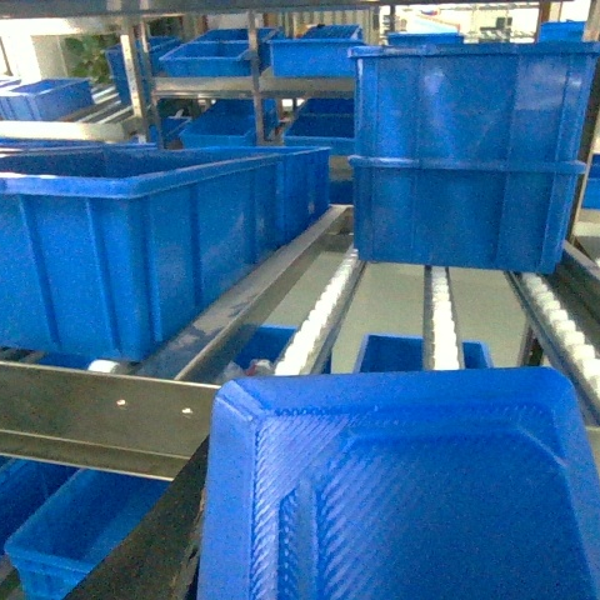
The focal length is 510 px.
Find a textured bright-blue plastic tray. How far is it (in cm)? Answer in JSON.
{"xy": [409, 494], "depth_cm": 6.1}
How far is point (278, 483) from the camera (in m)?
0.063
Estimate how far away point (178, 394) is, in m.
0.407
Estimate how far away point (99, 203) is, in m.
0.425
